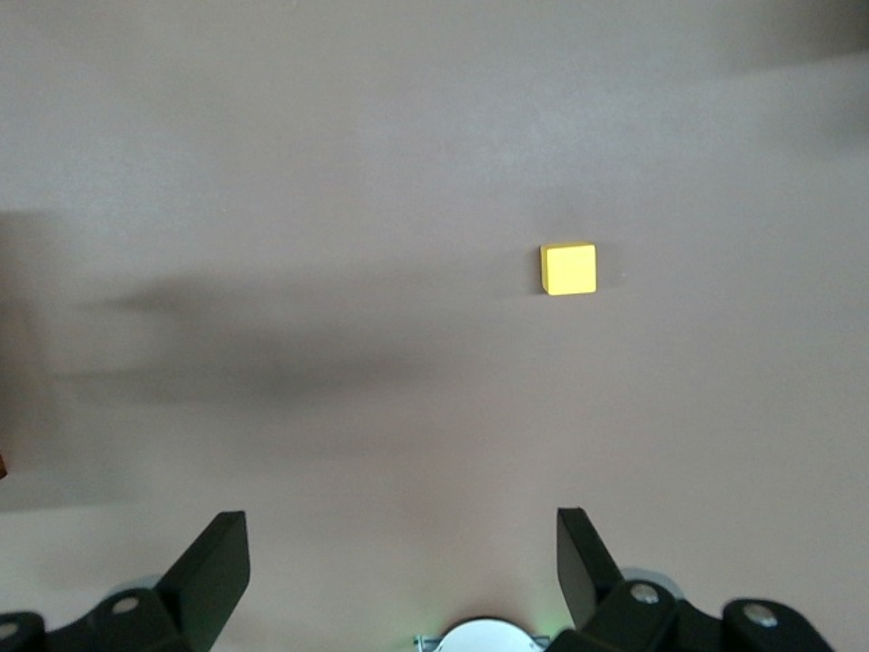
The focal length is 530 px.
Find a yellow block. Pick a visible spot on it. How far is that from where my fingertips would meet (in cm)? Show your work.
Where the fingertips would meet: pixel (403, 519), depth ≈ 16.4 cm
Yellow block: pixel (568, 264), depth ≈ 55.0 cm
Forward = object depth - fingertip depth = 55.0 - 16.4 = 38.6 cm
Right of the fingertips ≈ 14.7 cm
Down from the fingertips ≈ -12.7 cm
Straight-line distance = sqrt(forward^2 + right^2 + down^2) = sqrt(38.6^2 + 14.7^2 + (-12.7)^2) = 43.2 cm
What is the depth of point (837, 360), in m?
0.603
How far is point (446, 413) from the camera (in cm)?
64.8
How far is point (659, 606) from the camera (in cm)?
10.0
